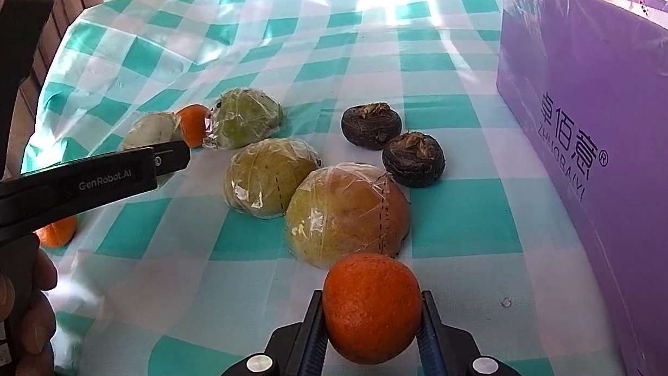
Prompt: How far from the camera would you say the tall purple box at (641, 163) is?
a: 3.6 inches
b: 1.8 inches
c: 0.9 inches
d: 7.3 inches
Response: a

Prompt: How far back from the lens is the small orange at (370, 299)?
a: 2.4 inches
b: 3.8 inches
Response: b

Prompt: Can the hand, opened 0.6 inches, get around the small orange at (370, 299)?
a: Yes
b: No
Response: b

